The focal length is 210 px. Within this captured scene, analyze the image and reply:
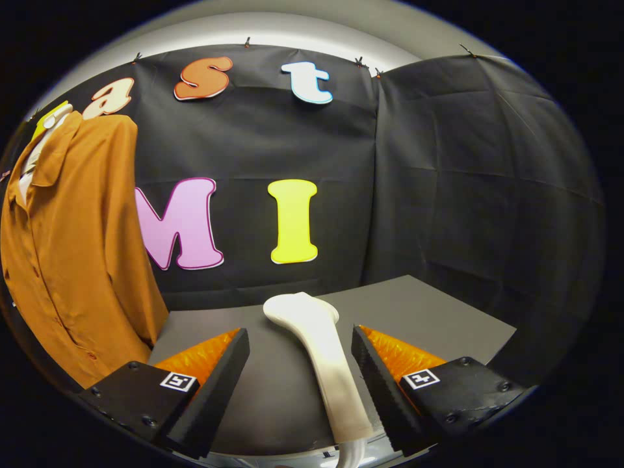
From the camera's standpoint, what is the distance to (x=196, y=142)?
1.807 feet

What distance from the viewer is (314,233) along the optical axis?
0.781 metres

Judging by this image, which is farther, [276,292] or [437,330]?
[276,292]

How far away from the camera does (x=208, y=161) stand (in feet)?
1.903

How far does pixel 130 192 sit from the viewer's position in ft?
0.651

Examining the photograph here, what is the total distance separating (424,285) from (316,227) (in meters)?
0.459

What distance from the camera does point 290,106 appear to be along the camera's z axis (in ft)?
2.130

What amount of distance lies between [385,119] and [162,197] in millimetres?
960

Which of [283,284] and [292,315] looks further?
[283,284]

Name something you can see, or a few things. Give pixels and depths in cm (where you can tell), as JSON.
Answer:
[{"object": "white garment steamer", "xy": [322, 351], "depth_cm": 19.5}, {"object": "dark counter", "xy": [433, 311], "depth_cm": 31.4}, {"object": "orange-brown shirt", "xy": [75, 253]}]

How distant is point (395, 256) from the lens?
883 mm

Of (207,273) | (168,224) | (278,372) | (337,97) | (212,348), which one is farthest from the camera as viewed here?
(337,97)

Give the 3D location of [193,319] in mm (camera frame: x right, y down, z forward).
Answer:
(-197, 162, 288)

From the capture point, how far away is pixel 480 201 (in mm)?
556

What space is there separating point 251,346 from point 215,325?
0.079 metres

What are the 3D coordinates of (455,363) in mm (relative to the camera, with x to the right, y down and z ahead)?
(70, 69, 65)

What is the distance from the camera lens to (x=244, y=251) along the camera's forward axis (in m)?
0.684

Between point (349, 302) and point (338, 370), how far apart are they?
0.203 m
